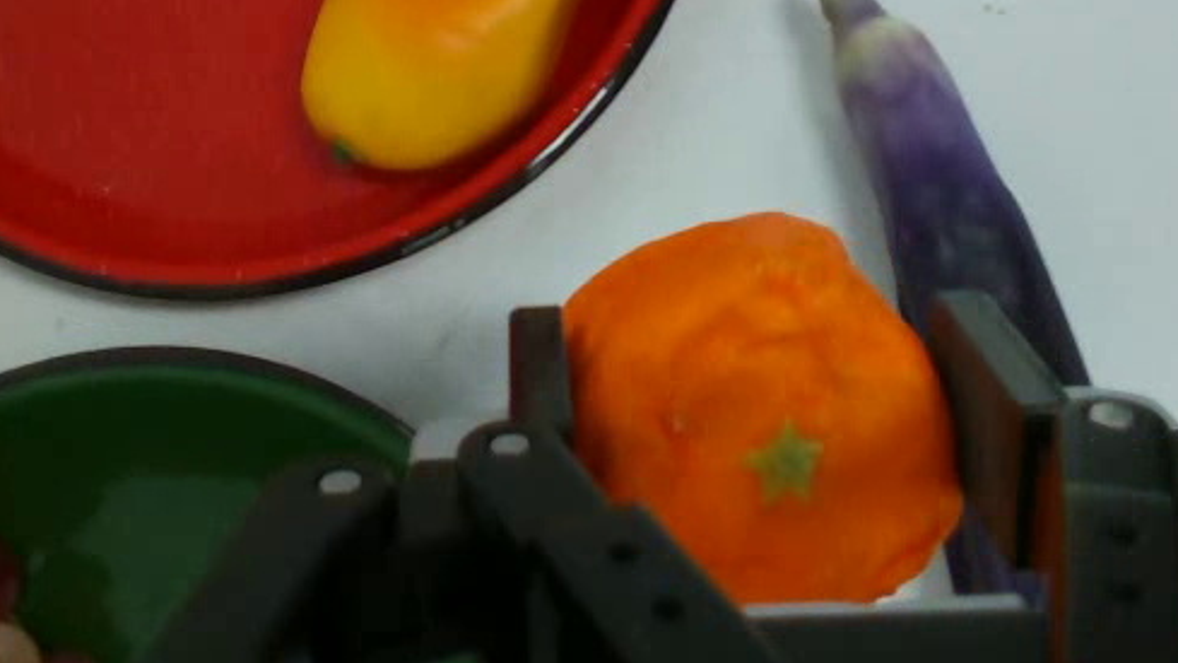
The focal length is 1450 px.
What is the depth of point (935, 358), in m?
0.187
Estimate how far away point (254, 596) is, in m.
0.118
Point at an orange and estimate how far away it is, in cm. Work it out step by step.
Location: (767, 403)
Opposite edges: (633, 251), (897, 586)
Apparent size = √((897 − 633)² + (586 − 251)²) = 427 px
True size ≈ 5.4 cm
Depth = focal length × true size ÷ apparent size = 1450 × 5.4 ÷ 427 = 18.3 cm
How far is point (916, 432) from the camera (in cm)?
17.4
